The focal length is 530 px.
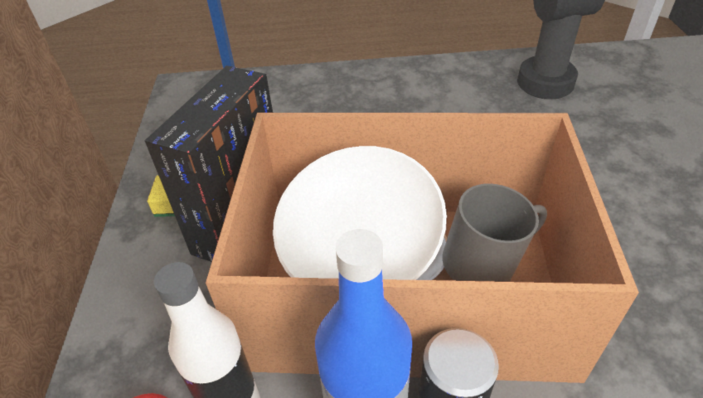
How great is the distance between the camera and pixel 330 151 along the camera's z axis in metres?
0.687

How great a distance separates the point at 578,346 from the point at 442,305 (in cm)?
15.3

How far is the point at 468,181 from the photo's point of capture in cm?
71.1

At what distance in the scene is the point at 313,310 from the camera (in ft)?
1.637

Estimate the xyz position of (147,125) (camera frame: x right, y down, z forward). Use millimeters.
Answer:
(-364, -131, 935)

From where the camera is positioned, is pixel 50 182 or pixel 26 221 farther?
pixel 50 182

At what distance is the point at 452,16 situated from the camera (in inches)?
102.49

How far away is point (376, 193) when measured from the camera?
0.627 meters

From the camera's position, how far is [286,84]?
3.316 ft

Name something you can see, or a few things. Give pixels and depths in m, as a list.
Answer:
- box [208,152]: 0.593 m
- bottle [362,327]: 0.365 m
- mug [494,221]: 0.656 m
- bowl [360,201]: 0.626 m

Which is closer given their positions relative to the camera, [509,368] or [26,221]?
[509,368]

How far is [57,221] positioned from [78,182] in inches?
4.70

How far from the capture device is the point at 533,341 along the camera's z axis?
51.7 cm

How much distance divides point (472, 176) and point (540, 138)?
0.099m

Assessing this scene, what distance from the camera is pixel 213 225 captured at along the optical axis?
25.31 inches

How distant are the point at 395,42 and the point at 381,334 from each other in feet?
7.323

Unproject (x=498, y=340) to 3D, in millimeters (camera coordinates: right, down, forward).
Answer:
(145, 140, 519)

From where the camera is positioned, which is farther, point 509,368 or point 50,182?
point 50,182
